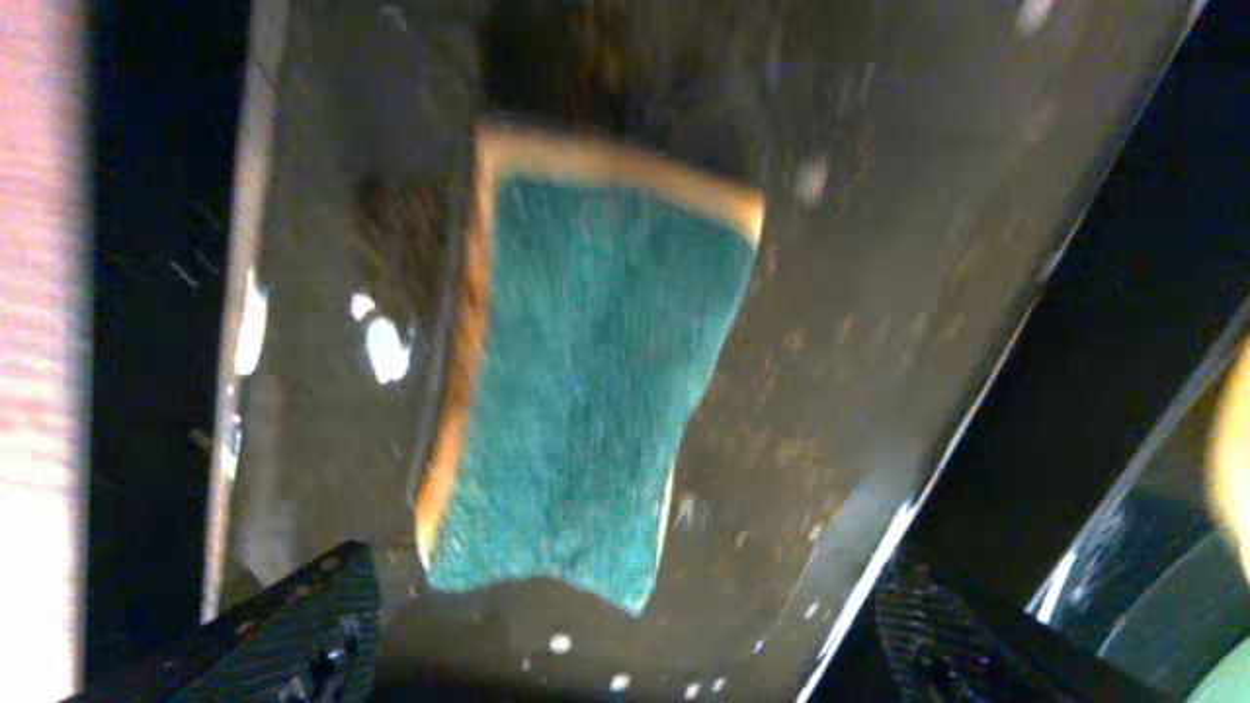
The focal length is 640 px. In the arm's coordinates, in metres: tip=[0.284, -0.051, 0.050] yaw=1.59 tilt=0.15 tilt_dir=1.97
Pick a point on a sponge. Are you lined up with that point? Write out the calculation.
Sponge: pixel (575, 413)
Going straight down, the gripper lands at: (601, 458)
Gap right in the picture ≈ -0.005 m
Gap up in the picture ≈ 0.011 m
Picture right, in the arm's axes = (cos(yaw), sin(yaw)) = (cos(1.59), sin(1.59)) = (-0.019, 1.000)
Picture up, in the arm's axes = (-sin(yaw), cos(yaw)) = (-1.000, -0.019)
Move = gap right × picture right + gap up × picture up = -0.005 × (-0.019, 1.000) + 0.011 × (-1.000, -0.019) = (-0.011, -0.005) m
New position = tip + move = (0.284, -0.051) + (-0.011, -0.005) = (0.273, -0.056) m
Length of the move = √((-0.011)² + (-0.005)²) = 0.012 m
Lined up (within 0.02 m)? 0.012 < 0.02, so yes
